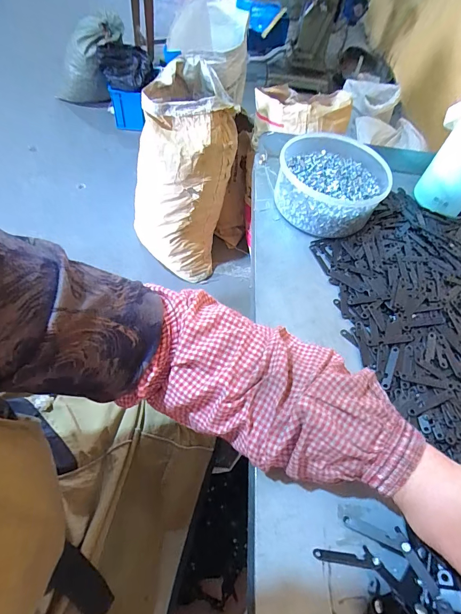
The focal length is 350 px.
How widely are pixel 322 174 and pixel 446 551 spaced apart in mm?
435

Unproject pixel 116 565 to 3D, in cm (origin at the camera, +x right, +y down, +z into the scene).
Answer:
(-14.4, 32.6, 43.8)

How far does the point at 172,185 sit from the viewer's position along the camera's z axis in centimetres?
116.7

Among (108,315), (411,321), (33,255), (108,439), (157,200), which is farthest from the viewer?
(157,200)

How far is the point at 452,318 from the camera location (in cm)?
40.6

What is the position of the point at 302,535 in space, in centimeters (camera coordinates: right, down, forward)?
(5.9, 18.7, 28.4)

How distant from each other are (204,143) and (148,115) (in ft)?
0.62

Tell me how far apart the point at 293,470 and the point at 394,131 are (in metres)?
2.25

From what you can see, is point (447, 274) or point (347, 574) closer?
point (347, 574)

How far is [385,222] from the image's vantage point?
0.51m

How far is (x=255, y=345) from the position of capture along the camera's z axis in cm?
29.6

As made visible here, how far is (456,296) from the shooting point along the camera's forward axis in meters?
0.43

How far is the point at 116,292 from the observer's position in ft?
0.86

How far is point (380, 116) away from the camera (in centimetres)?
194.1

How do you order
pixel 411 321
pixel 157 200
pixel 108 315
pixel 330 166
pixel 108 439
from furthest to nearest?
1. pixel 157 200
2. pixel 330 166
3. pixel 108 439
4. pixel 411 321
5. pixel 108 315

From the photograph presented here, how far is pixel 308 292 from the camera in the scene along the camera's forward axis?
427 millimetres

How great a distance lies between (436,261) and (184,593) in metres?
0.68

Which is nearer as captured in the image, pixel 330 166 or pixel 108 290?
pixel 108 290

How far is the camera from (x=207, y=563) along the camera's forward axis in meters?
0.61

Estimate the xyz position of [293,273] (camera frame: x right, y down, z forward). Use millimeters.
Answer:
(80, -42, 442)

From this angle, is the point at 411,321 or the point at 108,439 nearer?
the point at 411,321

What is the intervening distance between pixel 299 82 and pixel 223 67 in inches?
47.71

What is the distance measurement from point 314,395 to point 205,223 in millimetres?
1144
